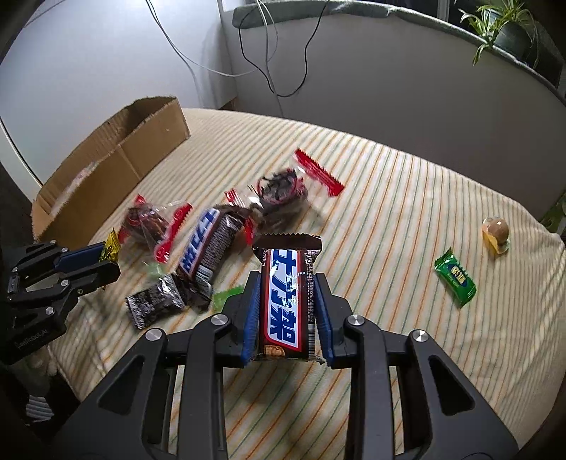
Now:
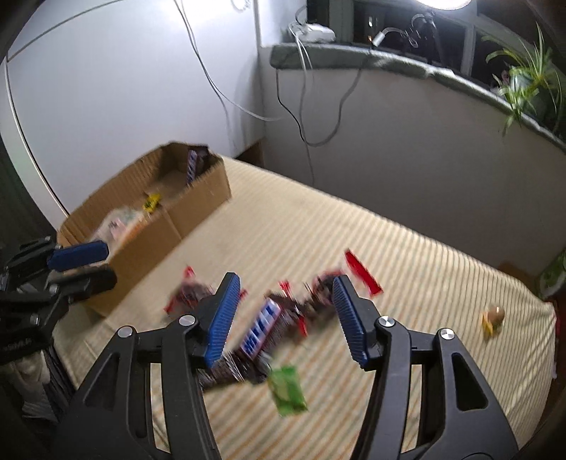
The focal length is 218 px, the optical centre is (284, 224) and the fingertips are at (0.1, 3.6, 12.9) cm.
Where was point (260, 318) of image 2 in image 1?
[200, 227]
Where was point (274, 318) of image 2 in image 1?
[213, 223]
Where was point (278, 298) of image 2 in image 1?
[222, 207]
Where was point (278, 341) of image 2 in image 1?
[217, 250]
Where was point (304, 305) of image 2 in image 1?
[250, 209]
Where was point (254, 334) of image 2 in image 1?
[193, 246]
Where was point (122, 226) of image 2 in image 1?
[85, 175]
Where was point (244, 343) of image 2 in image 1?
[183, 259]
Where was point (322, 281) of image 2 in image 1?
[269, 181]
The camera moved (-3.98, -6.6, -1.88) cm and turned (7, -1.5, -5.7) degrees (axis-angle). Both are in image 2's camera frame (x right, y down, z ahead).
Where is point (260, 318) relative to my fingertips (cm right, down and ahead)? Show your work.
Same point in image 1: (200, 227)
Lens distortion: too large to triangulate
Depth ≈ 17.5 cm
Right of the camera ≈ -2.1 cm
Down from the camera ≈ 8.1 cm
From the fingertips = (right, down, depth) - fingertips = (-2.1, 8.1, 17.5) - (0.1, 3.6, 12.9) = (-2.2, 4.5, 4.6) cm
Is that point where the fingertips would close? no
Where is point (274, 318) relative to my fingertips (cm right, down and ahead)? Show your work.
Same point in image 1: (213, 223)
Lens distortion: too large to triangulate
Depth ≈ 17.1 cm
Right of the camera ≈ -0.8 cm
Down from the camera ≈ 8.0 cm
From the fingertips = (right, down, depth) - fingertips = (-0.8, 8.0, 17.1) - (0.1, 3.6, 12.9) = (-0.9, 4.4, 4.2) cm
Is that point where the fingertips would close? no
